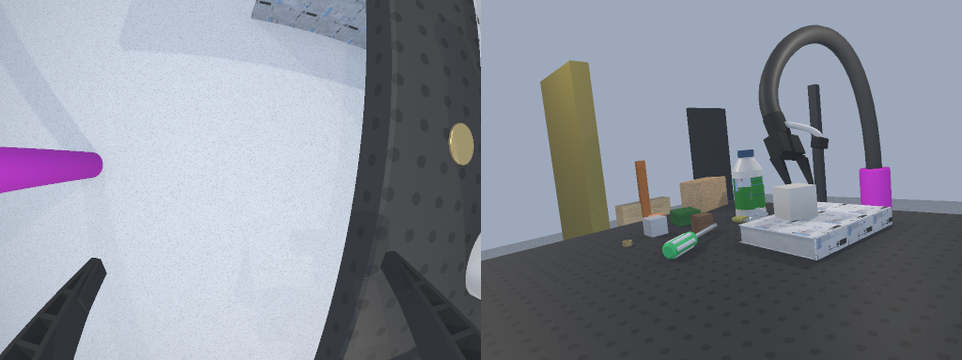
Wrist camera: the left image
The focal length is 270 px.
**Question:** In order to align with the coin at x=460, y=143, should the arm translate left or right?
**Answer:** The answer is right.

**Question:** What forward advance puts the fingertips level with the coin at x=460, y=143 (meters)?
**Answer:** Roughly 0.046 meters ahead of the tips.

